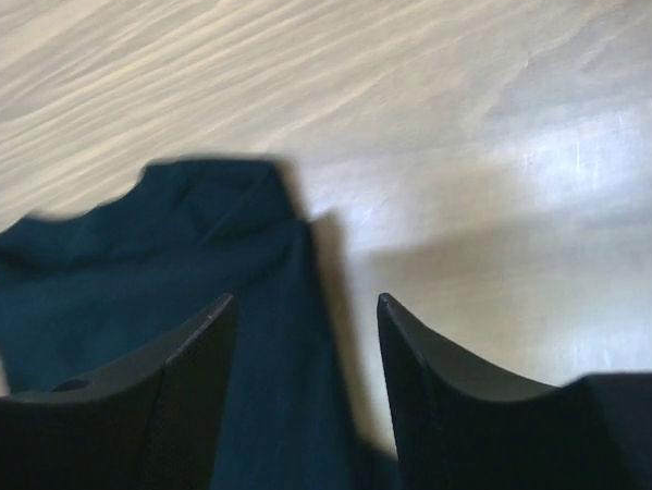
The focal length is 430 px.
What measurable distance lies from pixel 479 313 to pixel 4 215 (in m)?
0.350

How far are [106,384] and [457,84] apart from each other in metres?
0.192

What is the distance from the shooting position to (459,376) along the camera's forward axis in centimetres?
7.9

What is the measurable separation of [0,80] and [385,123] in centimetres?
29.6

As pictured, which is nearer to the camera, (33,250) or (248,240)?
(248,240)

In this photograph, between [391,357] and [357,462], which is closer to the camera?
[391,357]

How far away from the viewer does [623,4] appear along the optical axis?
17.7 centimetres

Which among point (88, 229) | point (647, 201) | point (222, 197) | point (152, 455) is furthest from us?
point (88, 229)

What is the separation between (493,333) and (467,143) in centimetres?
9.3

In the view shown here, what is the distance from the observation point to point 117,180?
0.925ft

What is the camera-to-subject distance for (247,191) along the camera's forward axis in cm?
24.0

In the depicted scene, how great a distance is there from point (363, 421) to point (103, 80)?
0.269m

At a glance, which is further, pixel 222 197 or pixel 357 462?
pixel 222 197

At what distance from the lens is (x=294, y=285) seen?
8.94 inches

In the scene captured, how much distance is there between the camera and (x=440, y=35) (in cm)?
20.3

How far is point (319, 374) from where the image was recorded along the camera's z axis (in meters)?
0.227

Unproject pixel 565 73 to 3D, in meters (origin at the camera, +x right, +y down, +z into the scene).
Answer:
(0.105, -0.075, 0.186)

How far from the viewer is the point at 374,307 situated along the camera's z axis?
0.228 meters

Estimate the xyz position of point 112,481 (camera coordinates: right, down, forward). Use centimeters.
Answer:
(-3.4, 3.7, 6.6)

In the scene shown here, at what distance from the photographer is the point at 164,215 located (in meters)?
0.262

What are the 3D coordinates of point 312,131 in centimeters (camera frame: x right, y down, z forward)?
(-0.7, -6.1, 23.0)

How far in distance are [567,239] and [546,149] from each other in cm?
4.1

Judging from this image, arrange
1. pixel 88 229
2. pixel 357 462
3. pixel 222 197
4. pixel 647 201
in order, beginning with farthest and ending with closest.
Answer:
1. pixel 88 229
2. pixel 222 197
3. pixel 357 462
4. pixel 647 201
